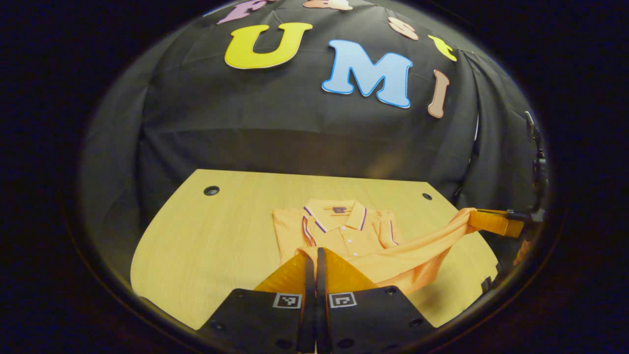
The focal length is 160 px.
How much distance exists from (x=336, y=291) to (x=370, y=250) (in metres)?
0.302

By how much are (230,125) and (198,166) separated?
274mm

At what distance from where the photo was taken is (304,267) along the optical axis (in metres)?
0.105

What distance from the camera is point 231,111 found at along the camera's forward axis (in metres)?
0.482

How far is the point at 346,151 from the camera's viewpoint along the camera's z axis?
604 millimetres

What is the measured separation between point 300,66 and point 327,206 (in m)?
0.562

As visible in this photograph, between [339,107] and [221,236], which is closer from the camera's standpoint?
[221,236]

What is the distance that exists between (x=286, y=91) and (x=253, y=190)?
41.0cm

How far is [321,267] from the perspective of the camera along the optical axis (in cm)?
10.2

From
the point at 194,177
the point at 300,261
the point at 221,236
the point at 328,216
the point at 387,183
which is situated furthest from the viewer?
the point at 387,183

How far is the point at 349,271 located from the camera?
0.097 meters

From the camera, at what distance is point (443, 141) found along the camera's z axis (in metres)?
0.605

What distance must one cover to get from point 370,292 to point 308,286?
0.127 ft

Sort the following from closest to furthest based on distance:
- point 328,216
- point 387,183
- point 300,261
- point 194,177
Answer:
point 300,261 → point 328,216 → point 194,177 → point 387,183

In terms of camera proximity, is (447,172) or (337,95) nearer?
(337,95)

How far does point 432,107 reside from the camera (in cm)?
49.4

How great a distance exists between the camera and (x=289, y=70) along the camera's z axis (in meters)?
0.430

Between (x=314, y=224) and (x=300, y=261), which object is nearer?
(x=300, y=261)

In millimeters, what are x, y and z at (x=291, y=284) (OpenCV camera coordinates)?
(-15, 76, 80)

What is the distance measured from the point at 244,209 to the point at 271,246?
0.158 m

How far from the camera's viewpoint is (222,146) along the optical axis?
548 mm

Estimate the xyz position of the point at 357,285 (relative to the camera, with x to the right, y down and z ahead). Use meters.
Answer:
(0.027, 0.076, 0.076)

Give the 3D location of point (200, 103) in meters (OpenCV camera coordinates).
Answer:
(-0.465, -0.356, 0.439)
